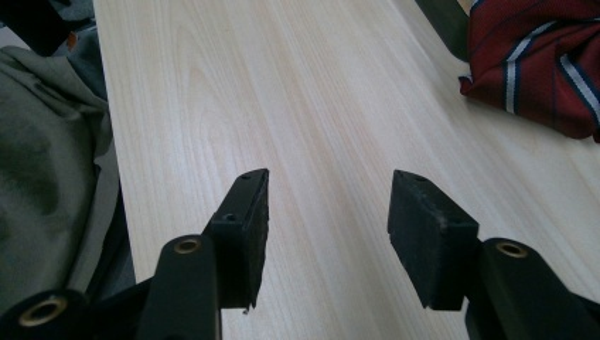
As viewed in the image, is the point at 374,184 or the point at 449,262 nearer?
the point at 449,262

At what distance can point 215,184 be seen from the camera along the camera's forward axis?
0.191 metres

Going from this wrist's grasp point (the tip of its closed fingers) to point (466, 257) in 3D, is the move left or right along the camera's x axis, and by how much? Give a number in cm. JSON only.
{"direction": "right", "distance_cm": 3.0}

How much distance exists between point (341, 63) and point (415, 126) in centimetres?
6.4

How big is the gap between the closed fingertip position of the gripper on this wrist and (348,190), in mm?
68

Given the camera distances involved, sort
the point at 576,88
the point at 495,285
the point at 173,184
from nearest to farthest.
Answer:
the point at 495,285, the point at 576,88, the point at 173,184

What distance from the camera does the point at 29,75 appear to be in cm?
28.6

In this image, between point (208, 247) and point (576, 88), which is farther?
point (576, 88)

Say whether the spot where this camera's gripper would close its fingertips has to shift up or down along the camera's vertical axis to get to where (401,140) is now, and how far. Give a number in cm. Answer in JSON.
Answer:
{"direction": "up", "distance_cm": 2.6}

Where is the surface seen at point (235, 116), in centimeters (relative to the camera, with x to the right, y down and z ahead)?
(-4.2, -3.6, 20.3)

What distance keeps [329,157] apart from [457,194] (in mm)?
74

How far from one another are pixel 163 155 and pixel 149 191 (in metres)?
0.026

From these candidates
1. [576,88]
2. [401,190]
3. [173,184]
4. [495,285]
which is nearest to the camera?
[495,285]

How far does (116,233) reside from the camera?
10.58 inches

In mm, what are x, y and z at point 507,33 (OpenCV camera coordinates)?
(105, -69, 153)

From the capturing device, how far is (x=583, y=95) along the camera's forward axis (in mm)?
152

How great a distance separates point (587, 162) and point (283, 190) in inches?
6.47

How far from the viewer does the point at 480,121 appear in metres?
0.176

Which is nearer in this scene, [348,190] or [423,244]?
[423,244]

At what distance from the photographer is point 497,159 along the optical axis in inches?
6.65

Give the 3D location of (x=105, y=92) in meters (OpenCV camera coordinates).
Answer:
(-0.189, -0.076, 0.298)

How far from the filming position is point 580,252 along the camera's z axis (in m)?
0.151

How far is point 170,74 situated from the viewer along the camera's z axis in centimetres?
22.2

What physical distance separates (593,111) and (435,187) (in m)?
0.128

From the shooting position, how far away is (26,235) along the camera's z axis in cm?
23.7

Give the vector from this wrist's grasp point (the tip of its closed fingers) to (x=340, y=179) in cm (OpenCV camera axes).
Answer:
(1.5, -0.3, 6.7)

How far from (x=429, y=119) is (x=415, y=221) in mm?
116
